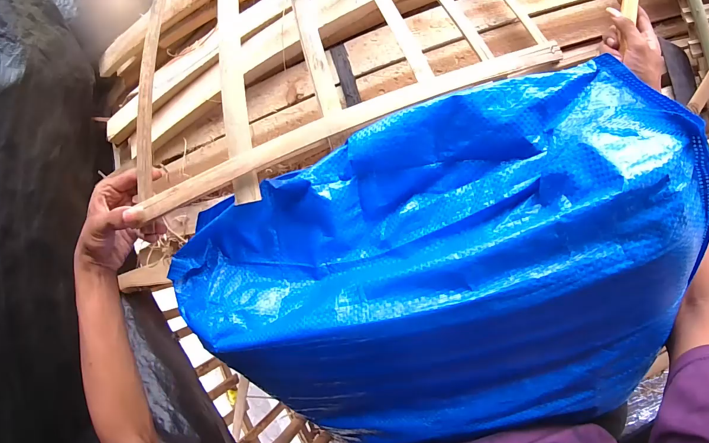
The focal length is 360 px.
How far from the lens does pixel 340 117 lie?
0.326 metres

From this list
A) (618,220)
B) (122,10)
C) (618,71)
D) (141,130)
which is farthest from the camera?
(122,10)

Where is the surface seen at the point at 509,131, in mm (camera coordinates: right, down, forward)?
(121, -69, 258)

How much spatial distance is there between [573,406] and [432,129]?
30.7cm

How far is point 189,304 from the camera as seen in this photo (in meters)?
0.373

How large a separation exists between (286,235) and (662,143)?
0.340 meters

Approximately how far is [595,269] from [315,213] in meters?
0.244

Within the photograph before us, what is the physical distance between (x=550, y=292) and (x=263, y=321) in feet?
0.860

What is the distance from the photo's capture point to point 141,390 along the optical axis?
32.2 cm

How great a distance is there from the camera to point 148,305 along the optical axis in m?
0.757

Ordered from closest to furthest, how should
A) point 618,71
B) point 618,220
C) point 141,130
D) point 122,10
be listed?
point 618,220 → point 618,71 → point 141,130 → point 122,10

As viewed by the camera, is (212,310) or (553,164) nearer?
(553,164)

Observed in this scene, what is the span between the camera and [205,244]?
38.7 cm

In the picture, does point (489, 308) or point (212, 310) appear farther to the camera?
point (212, 310)

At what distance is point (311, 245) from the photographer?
1.172 ft

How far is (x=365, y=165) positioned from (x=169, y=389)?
63.2cm

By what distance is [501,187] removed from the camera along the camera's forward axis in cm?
25.8

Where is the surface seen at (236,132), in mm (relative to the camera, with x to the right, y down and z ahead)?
(-115, -82, 331)

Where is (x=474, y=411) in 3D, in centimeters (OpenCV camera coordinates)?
(11.1, 19.5, 31.4)

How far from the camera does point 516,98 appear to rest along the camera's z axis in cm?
24.9

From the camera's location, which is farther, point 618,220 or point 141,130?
point 141,130

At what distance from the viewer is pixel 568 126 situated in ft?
0.705

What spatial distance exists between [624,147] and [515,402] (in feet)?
0.823
